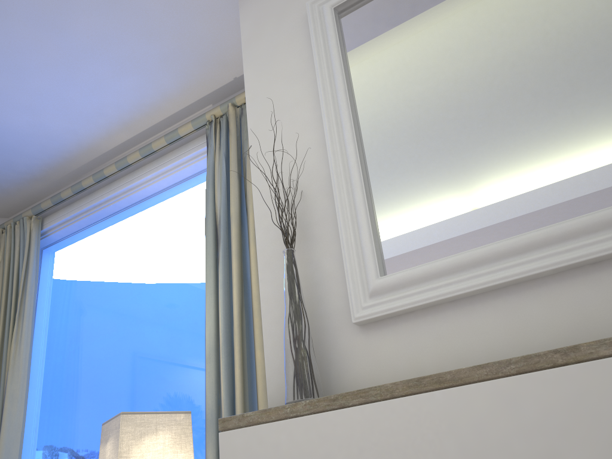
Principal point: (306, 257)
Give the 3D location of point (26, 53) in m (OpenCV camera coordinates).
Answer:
(-1.00, -0.73, 1.89)

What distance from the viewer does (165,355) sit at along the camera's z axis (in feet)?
6.74

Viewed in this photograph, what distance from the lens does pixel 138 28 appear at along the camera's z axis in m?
1.84

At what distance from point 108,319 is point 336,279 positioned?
1.46 meters

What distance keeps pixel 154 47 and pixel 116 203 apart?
0.80 metres

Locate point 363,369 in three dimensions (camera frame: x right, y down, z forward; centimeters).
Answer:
(12, 23, 109)

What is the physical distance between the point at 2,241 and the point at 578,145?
8.70 feet

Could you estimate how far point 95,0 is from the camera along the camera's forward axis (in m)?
1.72

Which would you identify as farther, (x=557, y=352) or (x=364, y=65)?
(x=364, y=65)

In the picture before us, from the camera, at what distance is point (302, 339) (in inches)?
43.3

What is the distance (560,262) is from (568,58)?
429 millimetres

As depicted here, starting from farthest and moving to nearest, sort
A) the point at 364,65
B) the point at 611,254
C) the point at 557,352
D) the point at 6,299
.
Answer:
the point at 6,299 → the point at 364,65 → the point at 611,254 → the point at 557,352

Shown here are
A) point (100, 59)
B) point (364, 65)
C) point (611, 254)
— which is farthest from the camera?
point (100, 59)

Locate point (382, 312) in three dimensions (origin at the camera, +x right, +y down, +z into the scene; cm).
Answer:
(16, 11, 108)

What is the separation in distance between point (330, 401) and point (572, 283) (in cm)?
48

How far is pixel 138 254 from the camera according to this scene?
7.63ft

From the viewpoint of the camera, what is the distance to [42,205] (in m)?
2.56

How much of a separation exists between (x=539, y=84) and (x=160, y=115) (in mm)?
1635

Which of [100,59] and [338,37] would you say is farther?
[100,59]

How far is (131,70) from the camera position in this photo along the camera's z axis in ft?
6.60

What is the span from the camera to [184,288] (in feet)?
6.91

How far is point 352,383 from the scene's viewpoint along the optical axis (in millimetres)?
1095

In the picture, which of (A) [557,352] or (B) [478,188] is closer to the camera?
(A) [557,352]
